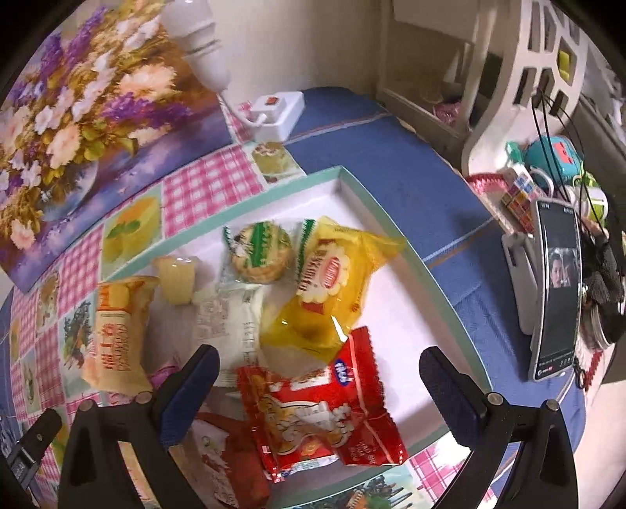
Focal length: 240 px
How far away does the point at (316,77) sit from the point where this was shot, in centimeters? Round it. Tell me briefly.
The distance between the lens and the point at (316,77) is 35 centimeters.
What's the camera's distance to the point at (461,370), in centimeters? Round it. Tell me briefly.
The point at (461,370) has a depth from the camera of 15 centimeters.
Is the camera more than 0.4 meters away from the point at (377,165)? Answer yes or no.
No
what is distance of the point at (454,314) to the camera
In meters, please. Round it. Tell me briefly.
Relative to the camera, the point at (454,314) sits at a depth of 0.15 meters.
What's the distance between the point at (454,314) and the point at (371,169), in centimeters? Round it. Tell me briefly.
The distance separating the point at (454,314) and the point at (371,169) is roughly 18 centimeters.
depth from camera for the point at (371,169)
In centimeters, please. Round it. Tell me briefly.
The point at (371,169) has a depth from the camera of 25 centimeters.
